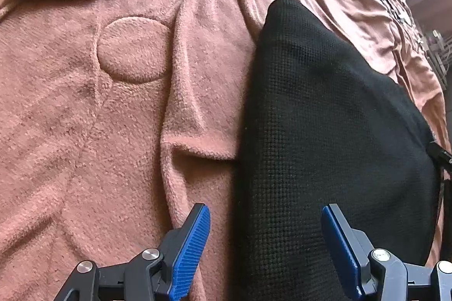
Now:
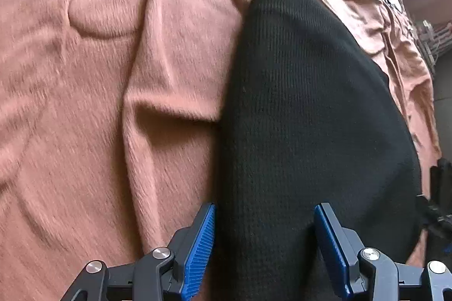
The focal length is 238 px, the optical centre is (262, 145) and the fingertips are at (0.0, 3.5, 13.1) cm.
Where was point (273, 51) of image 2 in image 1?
[282, 79]
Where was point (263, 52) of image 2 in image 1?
[273, 80]
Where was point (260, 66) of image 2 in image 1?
[271, 94]
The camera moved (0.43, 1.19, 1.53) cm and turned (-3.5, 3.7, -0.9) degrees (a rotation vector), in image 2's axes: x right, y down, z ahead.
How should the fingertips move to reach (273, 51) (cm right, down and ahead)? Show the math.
Same point in image 1: (282, 79)
Lens distortion: too large to triangulate
Depth by eye ≈ 14.2 cm
Right of the camera ≈ 0.7 cm
Down from the camera ≈ -5.9 cm
Offset = (right, down, depth) − fingertips = (0.7, -5.9, 14.2) − (0.0, 3.5, 13.1) = (0.7, -9.4, 1.1) cm
If I closed now, would that point be between the fingertips? no
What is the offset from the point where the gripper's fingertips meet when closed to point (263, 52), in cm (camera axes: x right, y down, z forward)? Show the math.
Same point in image 1: (273, 80)
Lens distortion: too large to triangulate
Depth by eye ≈ 14.0 cm
Right of the camera ≈ 0.1 cm
Down from the camera ≈ -5.8 cm
Offset = (right, down, depth) − fingertips = (0.1, -5.8, 14.0) − (0.0, 3.5, 13.1) = (0.1, -9.3, 0.9) cm
If I closed now, would that point be between the fingertips? no
